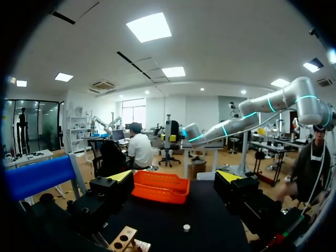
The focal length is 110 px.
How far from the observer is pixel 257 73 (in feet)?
7.216

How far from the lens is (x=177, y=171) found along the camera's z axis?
2540 millimetres

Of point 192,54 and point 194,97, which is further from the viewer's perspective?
point 194,97

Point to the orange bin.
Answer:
(160, 187)

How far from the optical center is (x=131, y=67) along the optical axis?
2473 mm

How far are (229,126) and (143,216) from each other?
2.119ft

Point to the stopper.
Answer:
[185, 228]

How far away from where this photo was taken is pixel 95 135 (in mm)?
2834

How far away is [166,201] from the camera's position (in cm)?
43.3

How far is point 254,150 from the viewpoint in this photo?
4.109 m

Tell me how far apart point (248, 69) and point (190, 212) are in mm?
3334

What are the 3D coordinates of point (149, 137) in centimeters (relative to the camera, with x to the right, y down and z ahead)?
(-54.0, 14.4, 247.9)

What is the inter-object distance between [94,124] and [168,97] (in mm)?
3774

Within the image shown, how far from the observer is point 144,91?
4.330m

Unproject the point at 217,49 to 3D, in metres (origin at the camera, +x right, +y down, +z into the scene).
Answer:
(0.899, -1.665, 1.682)

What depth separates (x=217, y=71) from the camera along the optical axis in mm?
2680

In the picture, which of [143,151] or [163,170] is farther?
[163,170]

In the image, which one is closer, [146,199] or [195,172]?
[146,199]

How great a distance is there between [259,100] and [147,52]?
2.302 metres
